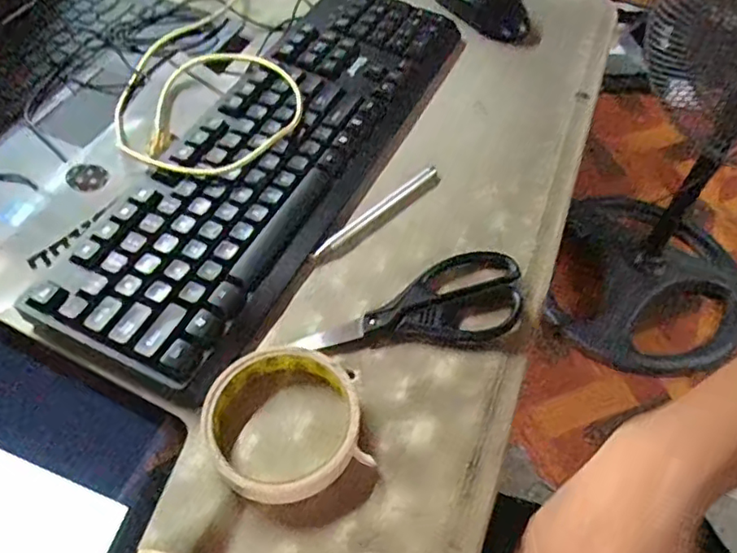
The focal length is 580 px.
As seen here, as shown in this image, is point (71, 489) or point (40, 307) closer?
point (71, 489)

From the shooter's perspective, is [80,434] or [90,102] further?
[90,102]

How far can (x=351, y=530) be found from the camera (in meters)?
0.307

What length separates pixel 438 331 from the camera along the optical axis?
37.7cm

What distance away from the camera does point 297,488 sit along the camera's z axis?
30.4 cm

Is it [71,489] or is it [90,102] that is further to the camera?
[90,102]

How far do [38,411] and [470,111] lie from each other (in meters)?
0.404

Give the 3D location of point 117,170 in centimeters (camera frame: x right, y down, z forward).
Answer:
(-19.5, -8.3, 45.4)

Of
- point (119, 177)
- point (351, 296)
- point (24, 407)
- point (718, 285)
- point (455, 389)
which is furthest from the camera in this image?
point (718, 285)

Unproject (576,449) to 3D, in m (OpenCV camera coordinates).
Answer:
(0.414, 0.344, 1.163)

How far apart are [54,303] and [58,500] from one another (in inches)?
5.88

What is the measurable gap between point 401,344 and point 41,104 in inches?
14.82

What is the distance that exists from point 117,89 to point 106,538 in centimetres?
39.1

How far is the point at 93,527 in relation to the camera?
0.257 m

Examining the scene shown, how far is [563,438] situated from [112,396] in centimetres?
106.2

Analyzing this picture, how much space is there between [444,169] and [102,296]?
0.273 meters

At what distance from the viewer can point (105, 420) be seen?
0.275 m

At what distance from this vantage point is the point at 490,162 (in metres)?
0.486

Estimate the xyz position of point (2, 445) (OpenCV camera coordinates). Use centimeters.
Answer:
(-15.3, 7.0, 24.4)

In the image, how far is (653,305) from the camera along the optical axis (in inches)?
55.34

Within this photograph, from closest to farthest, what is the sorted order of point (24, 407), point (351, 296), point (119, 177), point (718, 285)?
point (24, 407) → point (351, 296) → point (119, 177) → point (718, 285)

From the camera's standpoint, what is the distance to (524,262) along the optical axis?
412 millimetres

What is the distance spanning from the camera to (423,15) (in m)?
0.574
